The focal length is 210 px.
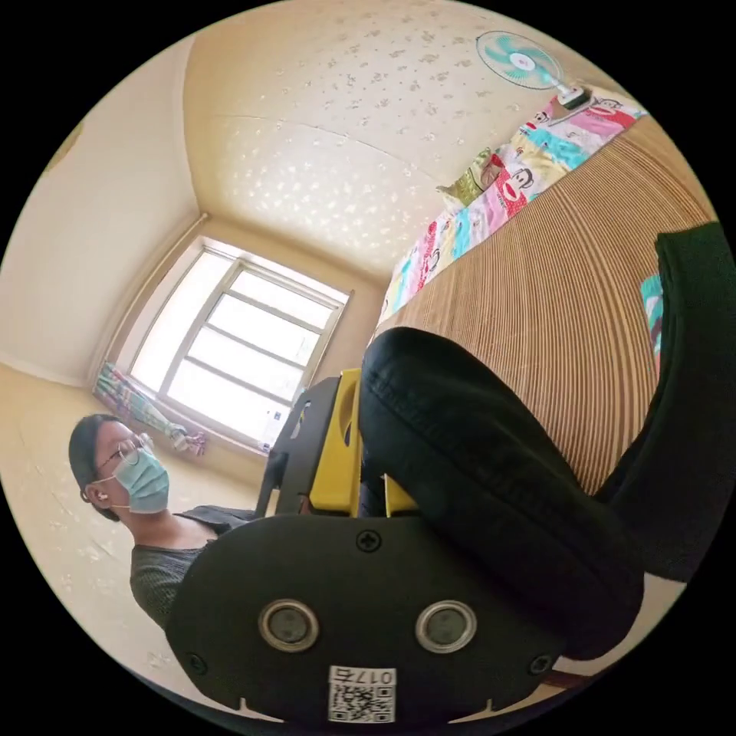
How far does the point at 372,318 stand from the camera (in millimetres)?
2300

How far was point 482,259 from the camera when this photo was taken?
689mm

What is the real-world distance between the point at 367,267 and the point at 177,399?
252.9 centimetres

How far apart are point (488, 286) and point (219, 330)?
8.077 ft

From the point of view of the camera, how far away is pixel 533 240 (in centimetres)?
44.6

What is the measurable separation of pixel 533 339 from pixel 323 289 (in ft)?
7.573

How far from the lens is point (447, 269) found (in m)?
0.948

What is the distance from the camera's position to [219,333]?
1980 mm

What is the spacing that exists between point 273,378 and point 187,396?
0.981m

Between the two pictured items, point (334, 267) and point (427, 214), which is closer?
point (427, 214)

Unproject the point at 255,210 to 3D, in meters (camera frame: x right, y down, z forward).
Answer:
(-1.252, -1.824, 1.744)

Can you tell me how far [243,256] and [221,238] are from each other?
0.390 m

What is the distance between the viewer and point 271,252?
2088 millimetres

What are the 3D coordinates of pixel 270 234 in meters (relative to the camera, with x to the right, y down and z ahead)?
(-1.180, -1.678, 2.070)

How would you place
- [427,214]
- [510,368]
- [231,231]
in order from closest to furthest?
[510,368] < [427,214] < [231,231]

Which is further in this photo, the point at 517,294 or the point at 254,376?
the point at 254,376

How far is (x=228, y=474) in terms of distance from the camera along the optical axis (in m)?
1.648

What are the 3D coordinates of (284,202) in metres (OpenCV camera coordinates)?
(-0.840, -1.714, 1.600)

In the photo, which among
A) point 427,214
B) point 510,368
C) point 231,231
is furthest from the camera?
point 231,231

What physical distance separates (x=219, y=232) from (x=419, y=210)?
2374 millimetres

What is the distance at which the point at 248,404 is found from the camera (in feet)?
6.495

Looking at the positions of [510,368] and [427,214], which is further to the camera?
[427,214]

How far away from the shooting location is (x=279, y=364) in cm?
216.6
